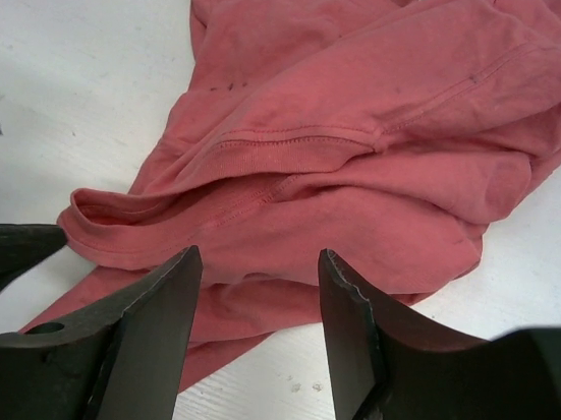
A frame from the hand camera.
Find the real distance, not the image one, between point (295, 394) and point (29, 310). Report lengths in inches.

7.9 in

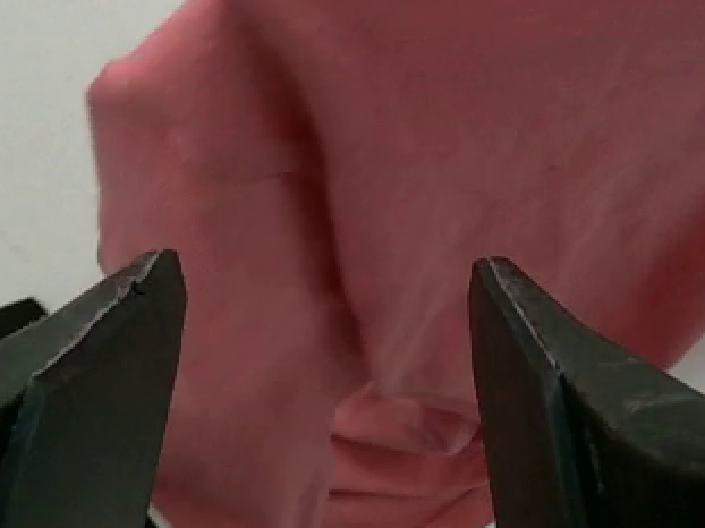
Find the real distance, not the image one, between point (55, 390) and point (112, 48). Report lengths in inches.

20.7 in

